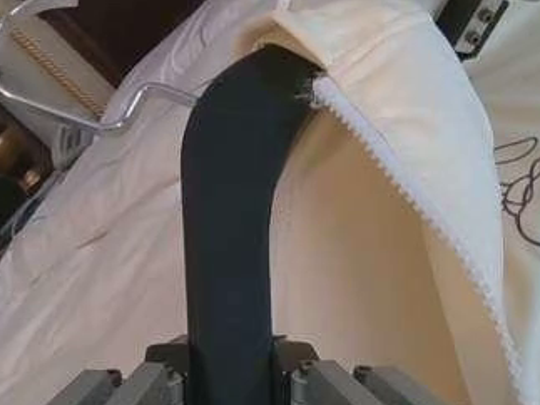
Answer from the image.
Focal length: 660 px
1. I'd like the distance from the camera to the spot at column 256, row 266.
0.207 m
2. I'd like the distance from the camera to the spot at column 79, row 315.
0.798 m
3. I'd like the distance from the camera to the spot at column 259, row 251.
0.209 m
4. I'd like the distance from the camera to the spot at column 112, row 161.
1.198 m
